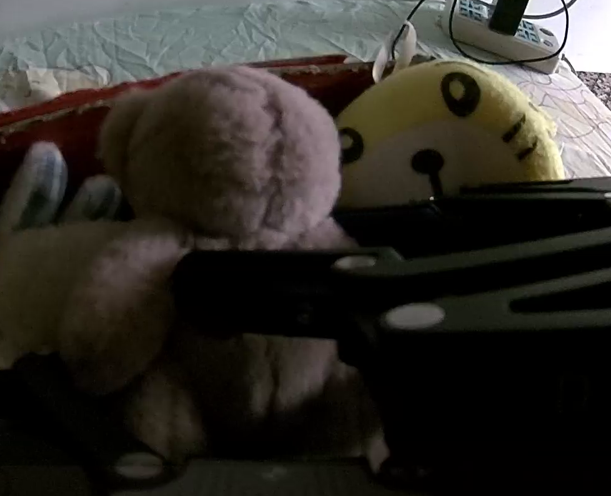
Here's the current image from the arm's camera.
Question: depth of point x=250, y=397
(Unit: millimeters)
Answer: 102 millimeters.

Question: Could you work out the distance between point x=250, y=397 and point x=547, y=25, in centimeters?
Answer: 89 centimeters.

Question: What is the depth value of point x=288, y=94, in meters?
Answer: 0.11 meters.

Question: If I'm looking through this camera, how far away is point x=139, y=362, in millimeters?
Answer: 93 millimeters.

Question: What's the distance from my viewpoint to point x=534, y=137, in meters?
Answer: 0.15 meters.

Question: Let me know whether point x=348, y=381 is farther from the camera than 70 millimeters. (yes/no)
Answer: Yes.

